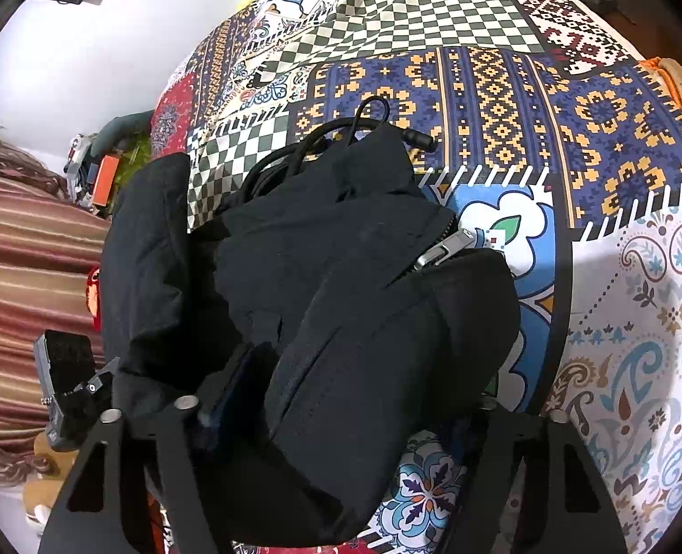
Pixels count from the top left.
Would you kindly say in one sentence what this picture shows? The picture shows a crumpled black fabric item on a colourful patchwork-print cover, with a robot or hand-held gripper's black jaws at the bottom edge.
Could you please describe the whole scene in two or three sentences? A dark, bunched-up piece of fabric with a metal zip pull lies on a cover printed with a colourful patchwork of checks, florals and geometric motifs. A black cable is looped behind it, and two black gripper jaws reach in from the bottom of the view. Striped fabric and some assorted items can be seen along the left side.
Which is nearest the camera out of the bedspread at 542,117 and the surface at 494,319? The surface at 494,319.
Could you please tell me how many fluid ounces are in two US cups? There are 16 US fluid ounces in two US cups.
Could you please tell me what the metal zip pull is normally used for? Opening and closing a zip
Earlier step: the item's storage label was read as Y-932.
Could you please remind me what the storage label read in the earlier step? The storage label read Y-932.
